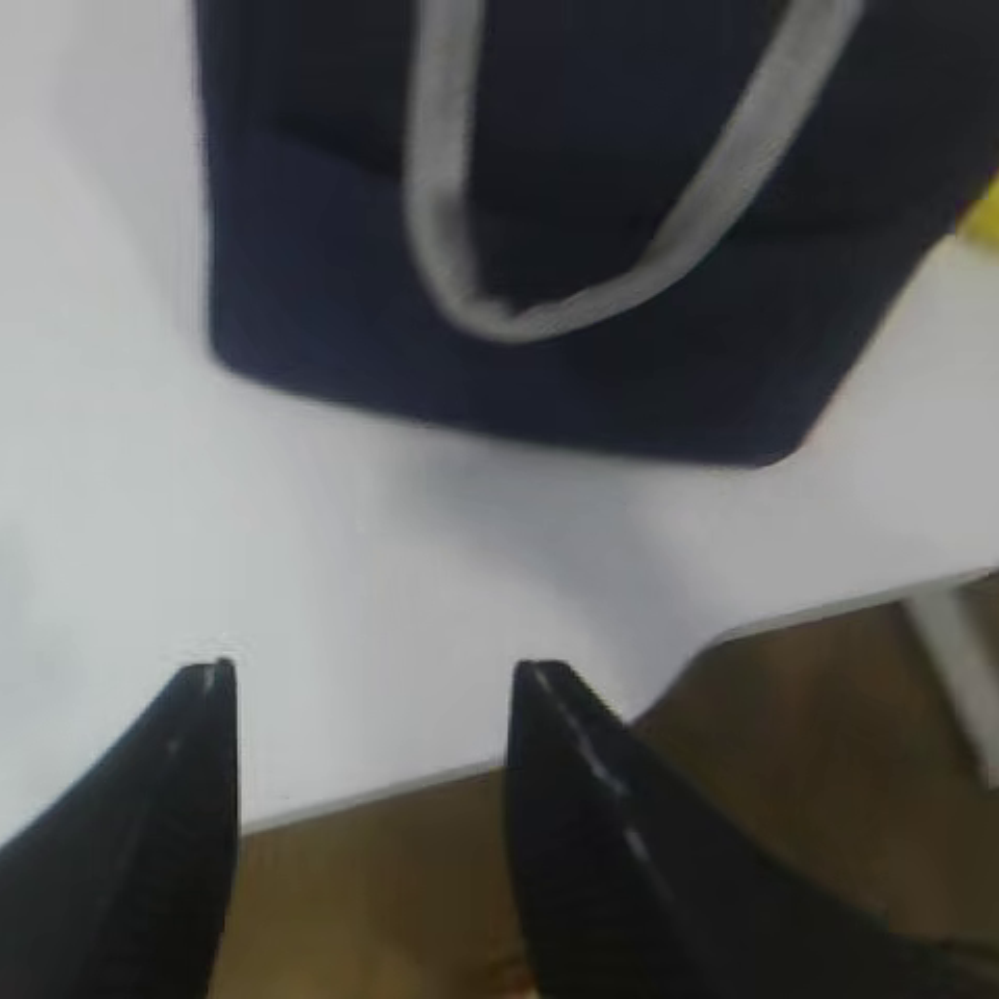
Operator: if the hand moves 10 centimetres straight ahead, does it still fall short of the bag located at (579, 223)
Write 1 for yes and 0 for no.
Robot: 1
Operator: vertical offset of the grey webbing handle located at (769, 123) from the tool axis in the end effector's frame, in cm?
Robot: Shift 6.6 centimetres up.
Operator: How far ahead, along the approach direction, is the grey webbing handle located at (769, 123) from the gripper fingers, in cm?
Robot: About 11.5 centimetres, forward only.
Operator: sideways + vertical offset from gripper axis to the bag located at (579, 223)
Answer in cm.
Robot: It's 4.6 centimetres right and 4.4 centimetres up in the gripper's frame.
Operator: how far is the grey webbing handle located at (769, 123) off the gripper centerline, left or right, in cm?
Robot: Probably 7.8 centimetres right.
